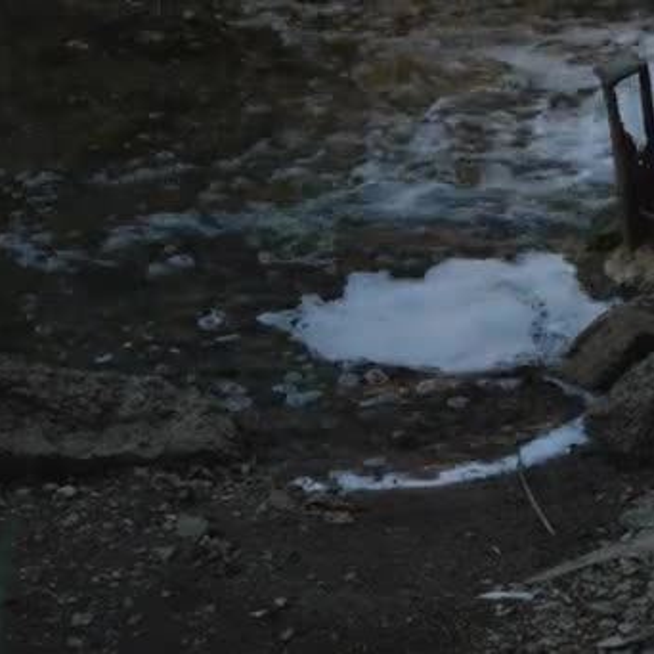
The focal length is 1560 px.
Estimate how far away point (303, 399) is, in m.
5.426
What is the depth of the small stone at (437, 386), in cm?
548.8
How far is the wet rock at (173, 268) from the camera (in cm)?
649.6
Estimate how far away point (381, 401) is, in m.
5.402
